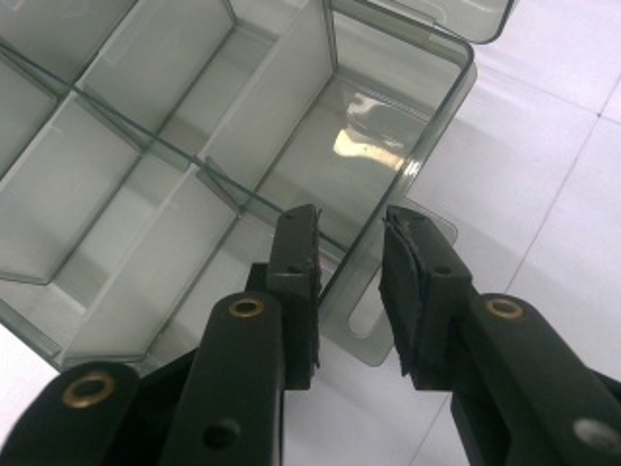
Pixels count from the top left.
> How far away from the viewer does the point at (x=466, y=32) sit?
Estimated at 0.158 meters.
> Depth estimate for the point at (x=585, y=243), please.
Depth: 0.135 meters.
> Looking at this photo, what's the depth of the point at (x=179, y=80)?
0.162 meters or so.
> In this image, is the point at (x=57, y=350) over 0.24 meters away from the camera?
No
